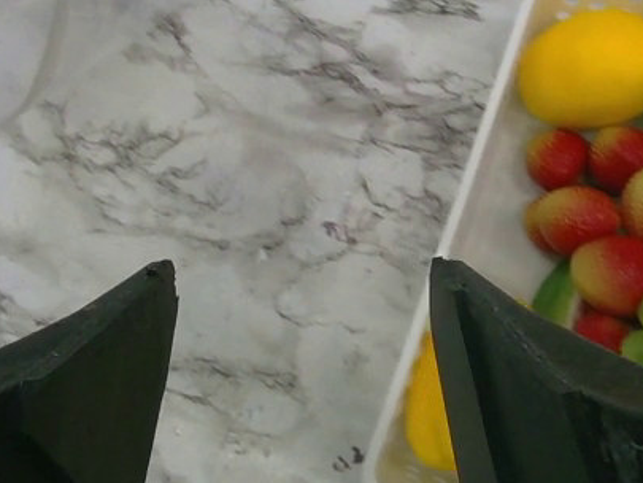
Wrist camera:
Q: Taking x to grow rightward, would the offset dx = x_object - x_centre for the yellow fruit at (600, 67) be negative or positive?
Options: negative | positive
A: positive
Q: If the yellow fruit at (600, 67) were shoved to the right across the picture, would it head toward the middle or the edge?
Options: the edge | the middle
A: the edge
